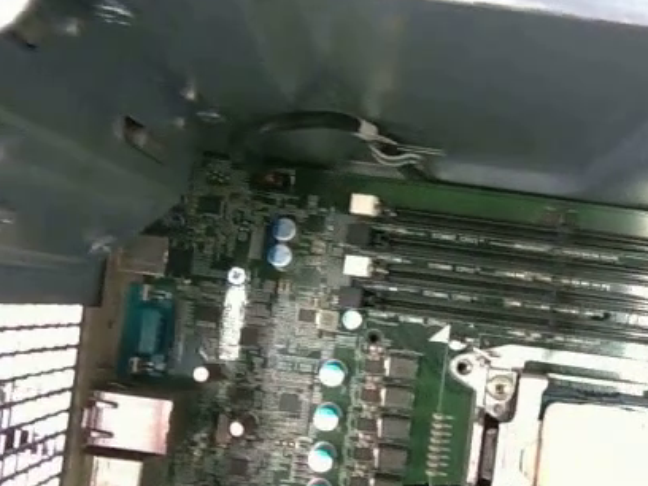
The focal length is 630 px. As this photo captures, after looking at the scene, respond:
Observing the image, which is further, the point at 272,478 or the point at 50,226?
the point at 272,478

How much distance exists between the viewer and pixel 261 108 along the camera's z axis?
171 mm

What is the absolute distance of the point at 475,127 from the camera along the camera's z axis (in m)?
0.169

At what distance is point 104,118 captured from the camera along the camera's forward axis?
131mm

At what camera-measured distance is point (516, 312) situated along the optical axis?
0.213m

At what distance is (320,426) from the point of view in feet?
0.688

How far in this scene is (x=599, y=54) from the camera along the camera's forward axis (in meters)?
0.113

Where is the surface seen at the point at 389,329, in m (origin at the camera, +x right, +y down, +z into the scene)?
(0.023, 0.030, 0.218)

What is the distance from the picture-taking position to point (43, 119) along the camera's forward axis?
11.2 cm

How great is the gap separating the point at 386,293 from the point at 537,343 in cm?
5.6

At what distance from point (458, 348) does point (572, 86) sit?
0.110 metres

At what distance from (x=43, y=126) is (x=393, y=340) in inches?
5.42

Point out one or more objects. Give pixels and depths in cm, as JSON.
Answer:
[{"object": "cpu cover", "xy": [521, 432], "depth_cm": 20.3}]

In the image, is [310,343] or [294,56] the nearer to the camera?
[294,56]

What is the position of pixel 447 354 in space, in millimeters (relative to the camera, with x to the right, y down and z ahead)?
(43, 39, 215)

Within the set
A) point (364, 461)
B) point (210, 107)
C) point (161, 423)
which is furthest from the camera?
point (364, 461)

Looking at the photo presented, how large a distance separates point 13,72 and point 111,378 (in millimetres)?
131

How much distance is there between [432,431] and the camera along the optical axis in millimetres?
213
